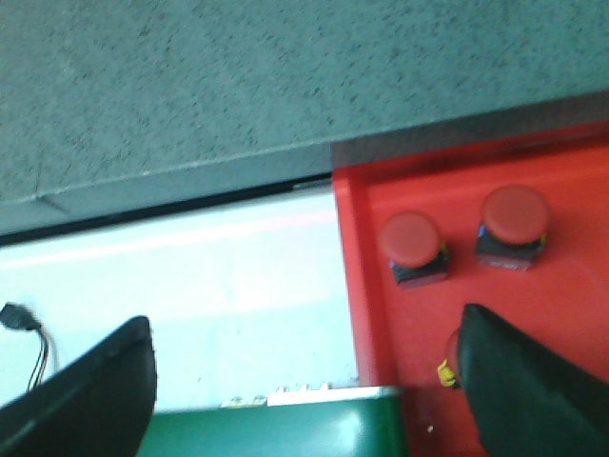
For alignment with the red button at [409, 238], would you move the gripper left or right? right
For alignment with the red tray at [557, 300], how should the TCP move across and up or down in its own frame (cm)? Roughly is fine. 17 right; 10 down
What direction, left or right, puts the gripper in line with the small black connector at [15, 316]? left
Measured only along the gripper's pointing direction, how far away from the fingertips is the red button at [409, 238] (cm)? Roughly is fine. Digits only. 17
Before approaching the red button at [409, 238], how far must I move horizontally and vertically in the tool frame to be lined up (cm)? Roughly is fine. 6 right; 4 down
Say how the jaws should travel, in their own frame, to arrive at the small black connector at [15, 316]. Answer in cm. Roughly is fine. 27 left; 17 down; 27 forward
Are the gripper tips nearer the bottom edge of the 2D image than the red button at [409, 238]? yes
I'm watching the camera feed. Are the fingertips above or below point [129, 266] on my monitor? below
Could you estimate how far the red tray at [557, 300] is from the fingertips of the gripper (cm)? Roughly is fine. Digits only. 27
